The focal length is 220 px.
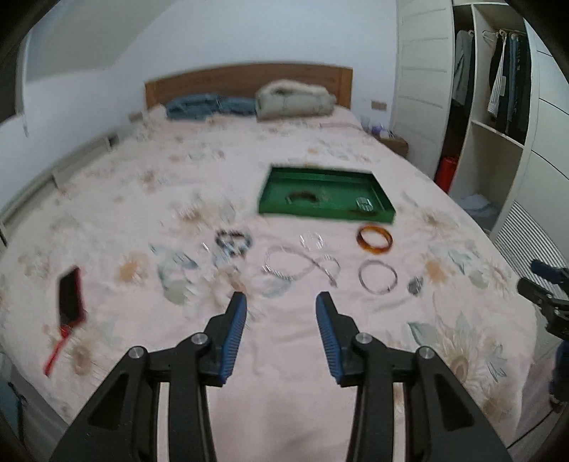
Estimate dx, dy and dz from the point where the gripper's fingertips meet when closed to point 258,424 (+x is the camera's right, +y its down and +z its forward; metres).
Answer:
(-0.025, 0.166, 0.042)

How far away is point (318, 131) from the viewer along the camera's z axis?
1134 mm

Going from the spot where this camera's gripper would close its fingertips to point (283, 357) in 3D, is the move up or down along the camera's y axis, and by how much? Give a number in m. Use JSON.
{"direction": "down", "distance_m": 0.109}

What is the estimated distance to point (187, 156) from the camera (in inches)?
31.09

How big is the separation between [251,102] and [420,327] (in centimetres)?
164.8

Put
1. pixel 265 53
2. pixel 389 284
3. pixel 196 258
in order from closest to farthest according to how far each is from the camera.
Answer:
pixel 389 284 < pixel 196 258 < pixel 265 53

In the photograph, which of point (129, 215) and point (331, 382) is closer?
point (331, 382)

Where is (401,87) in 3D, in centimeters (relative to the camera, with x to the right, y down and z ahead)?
(111.5, -141.6, 143.3)

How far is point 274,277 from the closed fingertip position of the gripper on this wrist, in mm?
203

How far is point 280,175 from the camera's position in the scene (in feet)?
2.018

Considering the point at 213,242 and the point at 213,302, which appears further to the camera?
the point at 213,242

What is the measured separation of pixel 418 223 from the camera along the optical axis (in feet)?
1.444

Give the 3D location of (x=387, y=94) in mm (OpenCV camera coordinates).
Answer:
(1019, -1395, 1574)

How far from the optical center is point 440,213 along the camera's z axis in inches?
18.99

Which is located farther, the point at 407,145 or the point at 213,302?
the point at 407,145

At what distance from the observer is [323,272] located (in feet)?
1.120

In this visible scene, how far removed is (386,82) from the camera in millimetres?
1496

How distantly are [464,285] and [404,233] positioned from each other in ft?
0.576

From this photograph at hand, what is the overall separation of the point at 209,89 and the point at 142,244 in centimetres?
172.8

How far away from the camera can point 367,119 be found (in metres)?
1.632

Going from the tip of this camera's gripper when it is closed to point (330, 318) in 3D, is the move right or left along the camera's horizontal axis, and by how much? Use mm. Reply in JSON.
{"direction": "right", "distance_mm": 22}

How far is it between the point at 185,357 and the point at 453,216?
2.189 ft

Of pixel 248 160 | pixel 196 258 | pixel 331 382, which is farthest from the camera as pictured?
pixel 248 160

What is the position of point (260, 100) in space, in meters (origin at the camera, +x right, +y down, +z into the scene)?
(-0.146, -0.955, 1.282)

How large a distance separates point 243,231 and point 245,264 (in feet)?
0.288

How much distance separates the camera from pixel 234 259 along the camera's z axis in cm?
35.9

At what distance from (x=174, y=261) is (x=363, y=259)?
329 mm
